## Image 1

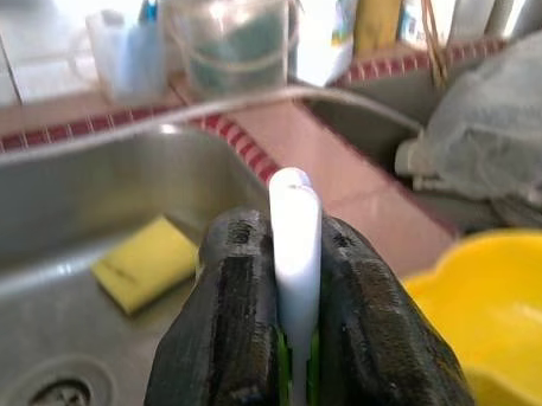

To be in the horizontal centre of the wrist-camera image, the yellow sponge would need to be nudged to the right.
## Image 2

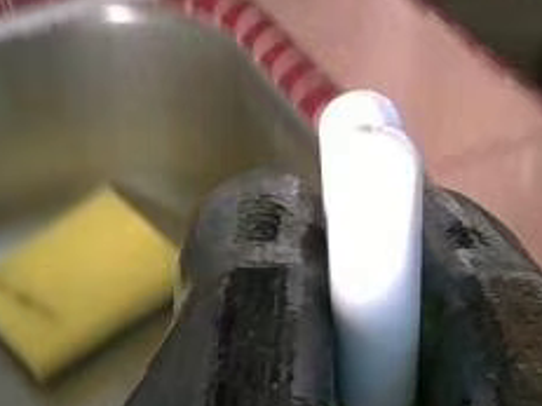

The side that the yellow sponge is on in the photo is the left.
